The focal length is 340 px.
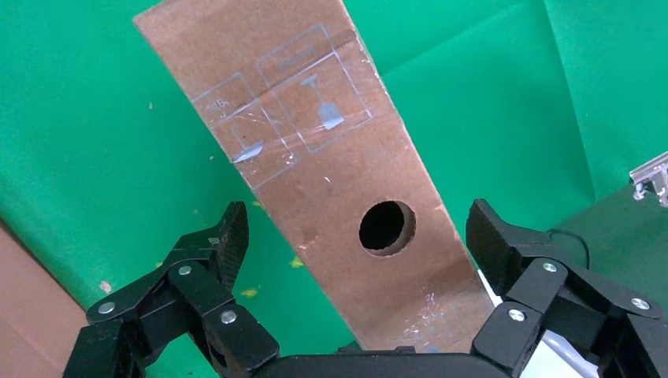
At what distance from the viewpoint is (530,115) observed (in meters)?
0.384

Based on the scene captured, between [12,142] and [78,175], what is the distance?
0.050 metres

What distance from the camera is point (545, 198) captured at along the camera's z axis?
1.402 ft

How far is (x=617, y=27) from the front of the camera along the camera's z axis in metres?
0.373

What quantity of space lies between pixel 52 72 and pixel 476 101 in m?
0.385

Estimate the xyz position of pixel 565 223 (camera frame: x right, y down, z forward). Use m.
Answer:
(0.307, 0.040, 0.453)

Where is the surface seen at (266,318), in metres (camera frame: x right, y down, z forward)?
(-0.078, 0.143, 0.391)

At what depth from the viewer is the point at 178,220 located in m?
0.329

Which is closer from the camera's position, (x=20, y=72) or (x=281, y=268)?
(x=20, y=72)

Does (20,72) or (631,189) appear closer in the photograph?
(20,72)

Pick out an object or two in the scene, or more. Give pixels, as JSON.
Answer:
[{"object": "box", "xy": [315, 157]}]

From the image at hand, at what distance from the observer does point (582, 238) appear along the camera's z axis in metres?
0.469

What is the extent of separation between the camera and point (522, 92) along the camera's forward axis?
0.373 metres

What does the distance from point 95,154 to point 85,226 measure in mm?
69

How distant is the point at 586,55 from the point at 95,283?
0.565 metres

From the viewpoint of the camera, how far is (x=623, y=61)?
15.27 inches

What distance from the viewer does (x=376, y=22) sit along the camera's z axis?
315 millimetres
